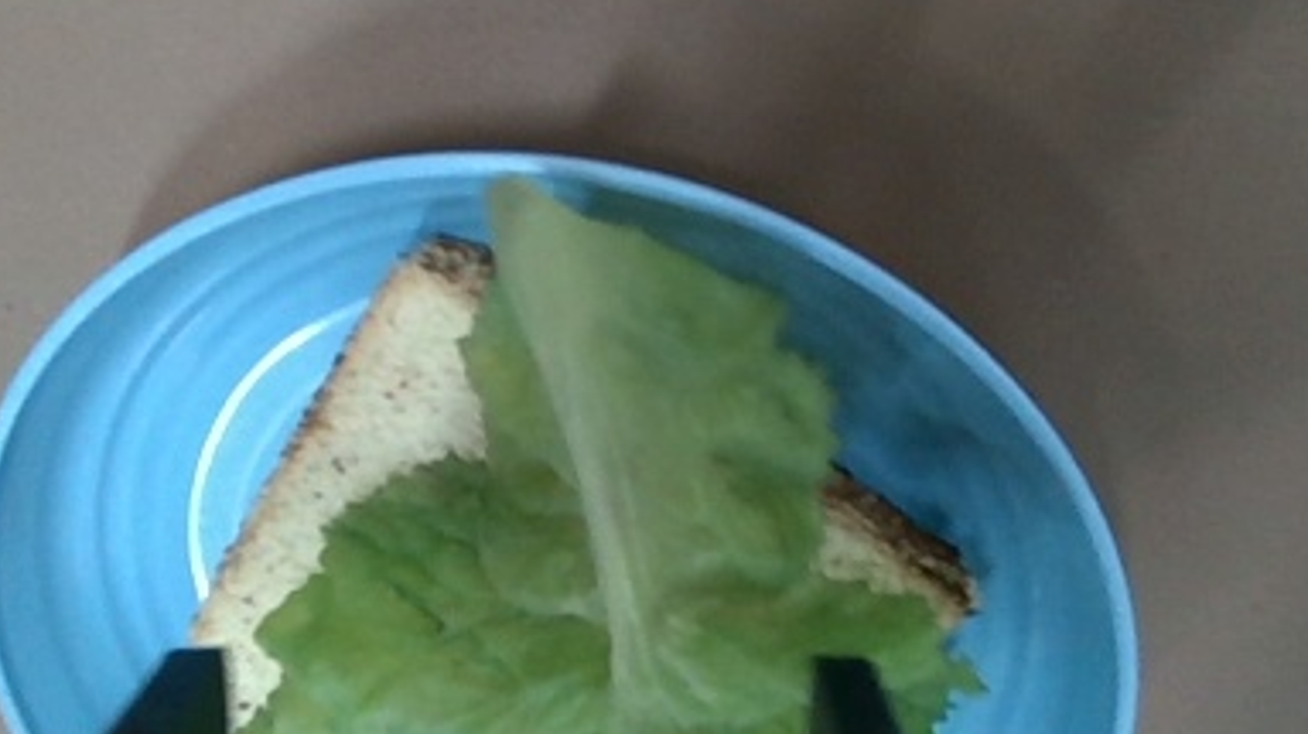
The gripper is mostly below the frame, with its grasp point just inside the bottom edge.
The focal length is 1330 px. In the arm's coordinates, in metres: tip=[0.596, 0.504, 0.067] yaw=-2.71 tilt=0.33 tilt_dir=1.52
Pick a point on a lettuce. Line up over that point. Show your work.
Lettuce: at (609, 602)
Where the gripper would land: (584, 513)
Offset right in the image ~ 0.004 m
Offset up in the image ~ -0.015 m
Image right, in the arm's axes = (cos(yaw), sin(yaw)) = (cos(-2.71), sin(-2.71)) = (-0.908, -0.418)
Image up, in the arm's axes = (-sin(yaw), cos(yaw)) = (0.418, -0.908)
Move = offset right * image right + offset up * image up = 0.004 * (-0.908, -0.418) + (-0.015) * (0.418, -0.908) = (-0.010, 0.012) m
Target = tip + move = (0.596, 0.504) + (-0.010, 0.012) = (0.586, 0.516) m
Distance to move = sqrt((-0.010)**2 + 0.012**2) = 0.016 m
Lined up to begin with (within 0.02 m)? 0.016 < 0.02, so yes
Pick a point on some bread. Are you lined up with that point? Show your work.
Bread: at (373, 411)
Where the gripper would land: (584, 513)
Offset right in the image ~ -0.038 m
Offset up in the image ~ 0.005 m
Image right, in the arm's axes = (cos(yaw), sin(yaw)) = (cos(-2.71), sin(-2.71)) = (-0.908, -0.418)
Image up, in the arm's axes = (-sin(yaw), cos(yaw)) = (0.418, -0.908)
Move = offset right * image right + offset up * image up = -0.038 * (-0.908, -0.418) + 0.005 * (0.418, -0.908) = (0.037, 0.011) m
Target = tip + move = (0.596, 0.504) + (0.037, 0.011) = (0.633, 0.515) m
Distance to move = sqrt(0.037**2 + 0.011**2) = 0.039 m
Lined up (within 0.02 m)? 0.039 >= 0.02, so no
